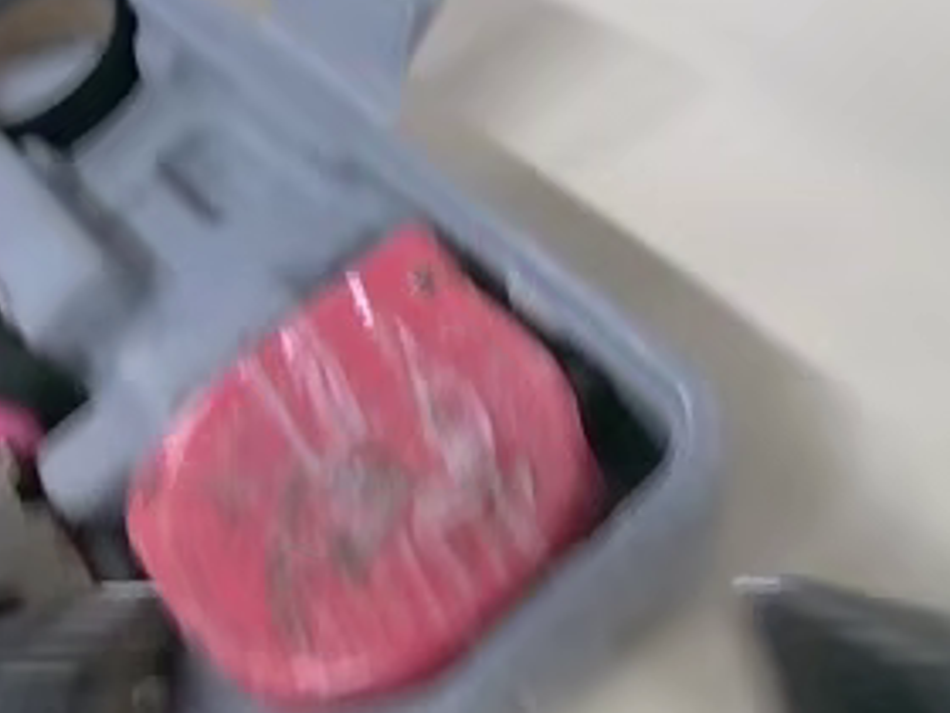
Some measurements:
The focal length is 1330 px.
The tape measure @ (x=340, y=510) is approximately 5.7 centimeters in width.
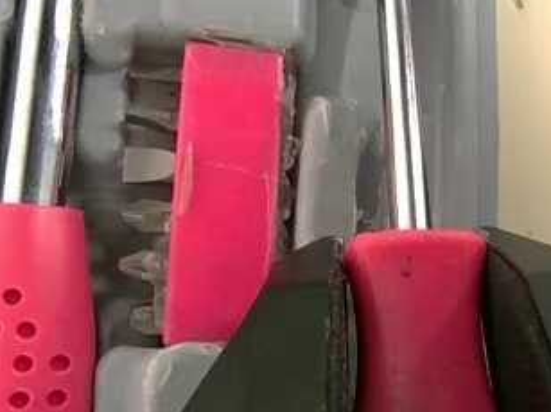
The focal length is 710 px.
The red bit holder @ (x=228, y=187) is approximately 1.6 centimeters in width.
